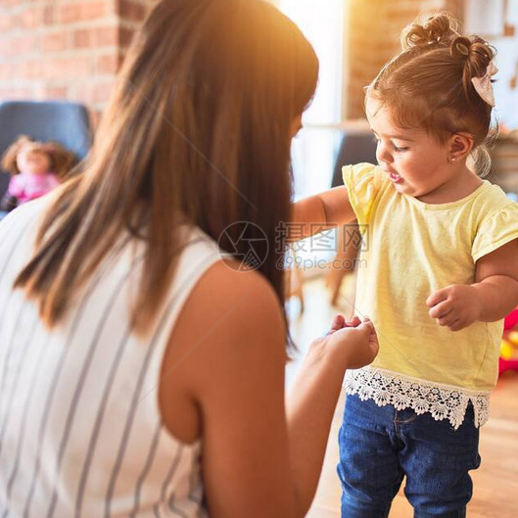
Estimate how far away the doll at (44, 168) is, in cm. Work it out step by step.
Edges: (0, 163), (77, 163)
Real size ≈ 23.1 cm
Apparent size = 77 - 0 = 77 px
Focal length ≈ 720 px
Distance = focal length × real size / apparent size = 720 × 23.1 / 77 = 216.0 cm
